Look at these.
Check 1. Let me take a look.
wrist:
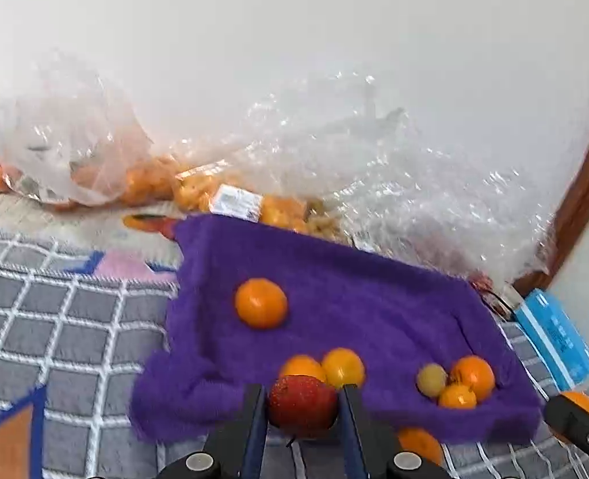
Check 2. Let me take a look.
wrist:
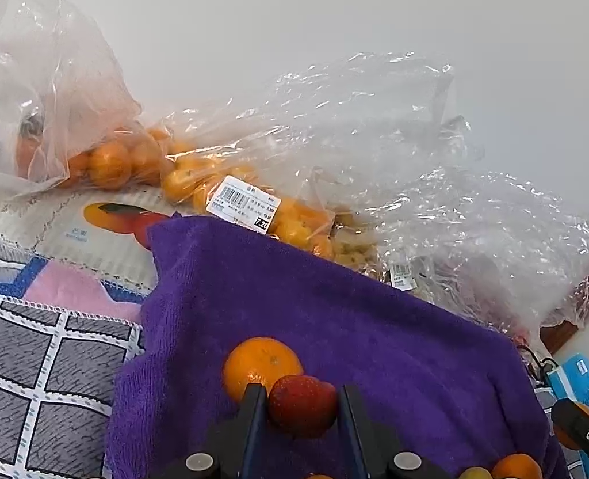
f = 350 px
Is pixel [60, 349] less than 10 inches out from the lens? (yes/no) yes
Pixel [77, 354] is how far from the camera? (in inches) About 5.6 inches from the camera.
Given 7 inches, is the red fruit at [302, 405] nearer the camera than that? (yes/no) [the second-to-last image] yes
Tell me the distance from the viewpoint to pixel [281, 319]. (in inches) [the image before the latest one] Depth: 10.5 inches.
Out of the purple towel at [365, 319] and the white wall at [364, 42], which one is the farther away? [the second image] The white wall is the more distant one.
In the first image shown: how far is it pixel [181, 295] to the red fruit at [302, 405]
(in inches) About 6.0 inches apart.
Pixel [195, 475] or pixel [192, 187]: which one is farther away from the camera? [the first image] Pixel [192, 187] is the more distant one.
